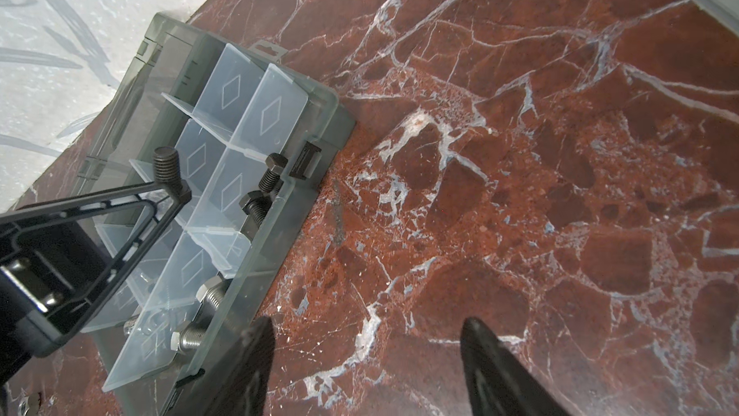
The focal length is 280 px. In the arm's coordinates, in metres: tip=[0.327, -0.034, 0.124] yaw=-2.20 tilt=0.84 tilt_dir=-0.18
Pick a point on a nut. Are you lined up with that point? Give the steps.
Nut: at (213, 281)
Spot straight below the gripper: (432, 288)
Offset right in the picture ≈ -0.195 m
Offset up in the picture ≈ -0.001 m
Picture right, in the arm's axes = (cos(yaw), sin(yaw)) = (cos(-2.20), sin(-2.20)) = (-0.589, -0.808)
Picture up, in the arm's axes = (-sin(yaw), cos(yaw)) = (0.808, -0.589)
Move = offset right × picture right + offset up × picture up = -0.195 × (-0.589, -0.808) + (-0.001) × (0.808, -0.589) = (0.114, 0.158) m
Goal = tip + move = (0.327, -0.034) + (0.114, 0.158) = (0.441, 0.124) m
Length of the move = √(0.114² + 0.158²) = 0.195 m
Lined up (within 0.02 m)? 0.195 ≥ 0.02, so no
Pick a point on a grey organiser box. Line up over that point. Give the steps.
Grey organiser box: at (207, 97)
Spot straight below the gripper: (432, 288)
Offset right in the picture ≈ -0.186 m
Offset up in the picture ≈ 0.154 m
Picture right, in the arm's axes = (cos(yaw), sin(yaw)) = (cos(-2.20), sin(-2.20)) = (-0.589, -0.808)
Picture up, in the arm's axes = (-sin(yaw), cos(yaw)) = (0.808, -0.589)
Move = offset right × picture right + offset up × picture up = -0.186 × (-0.589, -0.808) + 0.154 × (0.808, -0.589) = (0.234, 0.060) m
Goal = tip + move = (0.327, -0.034) + (0.234, 0.060) = (0.561, 0.026) m
Length of the move = √(0.234² + 0.060²) = 0.242 m
Already lined up (within 0.02 m)? 0.242 ≥ 0.02, so no
